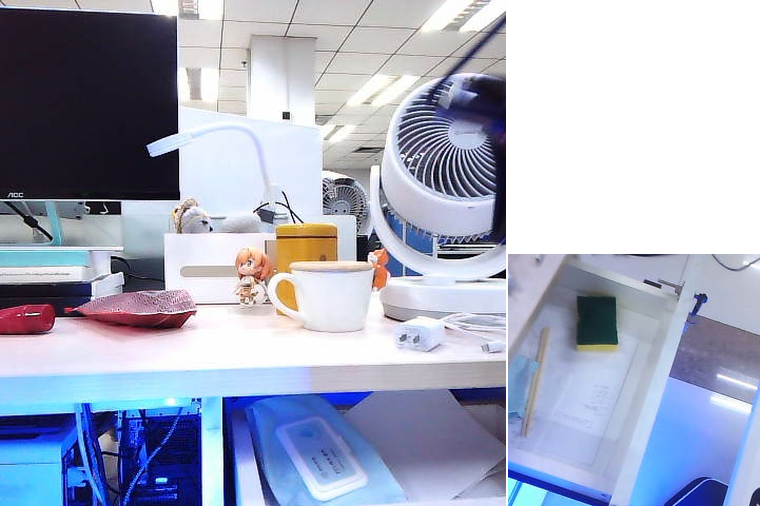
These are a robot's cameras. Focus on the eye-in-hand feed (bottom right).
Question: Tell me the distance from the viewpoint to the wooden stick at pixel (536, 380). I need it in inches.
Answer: 24.4 inches

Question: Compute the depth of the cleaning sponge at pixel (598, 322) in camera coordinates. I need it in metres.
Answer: 0.672 metres

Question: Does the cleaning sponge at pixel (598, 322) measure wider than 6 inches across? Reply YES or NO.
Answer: NO

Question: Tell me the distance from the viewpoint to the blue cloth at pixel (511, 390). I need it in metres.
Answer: 0.582 metres

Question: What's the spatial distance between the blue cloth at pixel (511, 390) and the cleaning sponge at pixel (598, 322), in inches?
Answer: 7.4 inches

